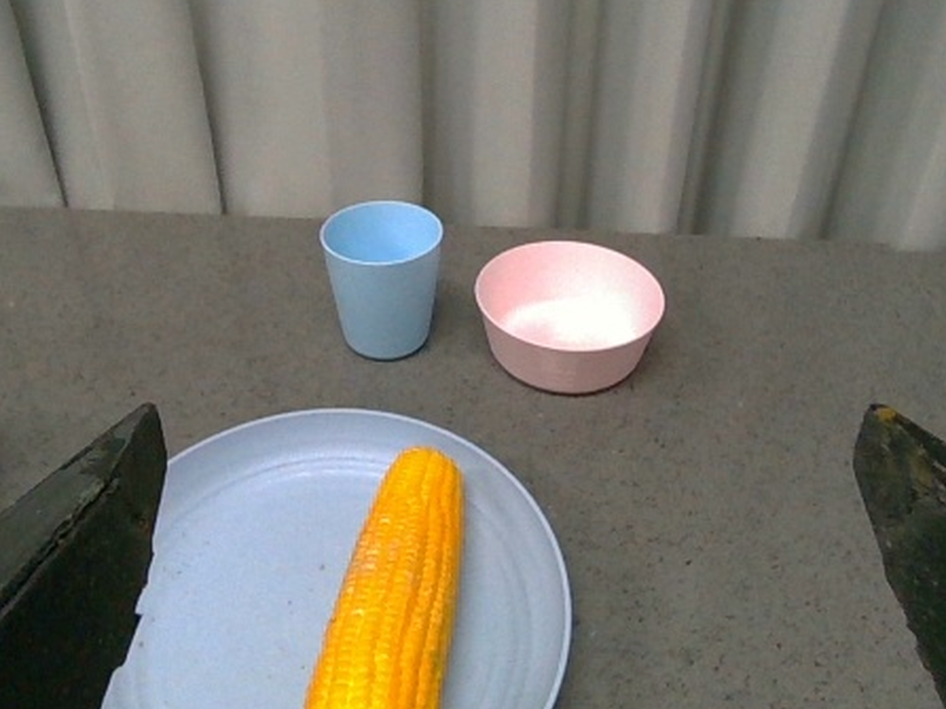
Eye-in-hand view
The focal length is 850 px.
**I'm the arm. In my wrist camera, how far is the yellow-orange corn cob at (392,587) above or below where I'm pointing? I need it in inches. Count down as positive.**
+9.0

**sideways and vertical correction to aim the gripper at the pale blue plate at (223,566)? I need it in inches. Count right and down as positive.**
[-4.2, +10.8]

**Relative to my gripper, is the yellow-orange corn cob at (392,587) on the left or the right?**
left

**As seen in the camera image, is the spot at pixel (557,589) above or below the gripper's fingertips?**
below

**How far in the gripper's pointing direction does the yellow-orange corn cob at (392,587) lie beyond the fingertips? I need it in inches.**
6.0

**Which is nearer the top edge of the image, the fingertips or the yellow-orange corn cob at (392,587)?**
the fingertips

